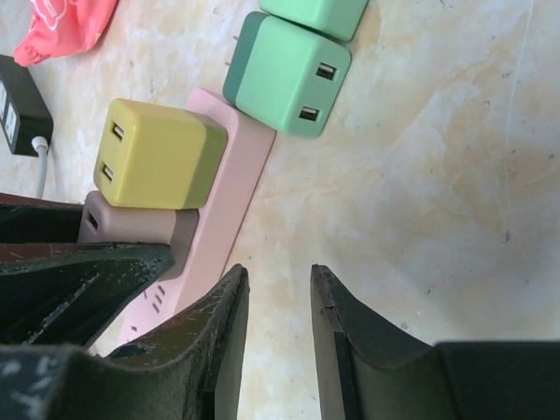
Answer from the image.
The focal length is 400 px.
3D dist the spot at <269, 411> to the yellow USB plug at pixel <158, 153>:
13.9 centimeters.
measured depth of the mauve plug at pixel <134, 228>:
17.5 centimeters.
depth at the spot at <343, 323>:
9.0 centimeters.
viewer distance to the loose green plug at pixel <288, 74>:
15.9 centimeters.
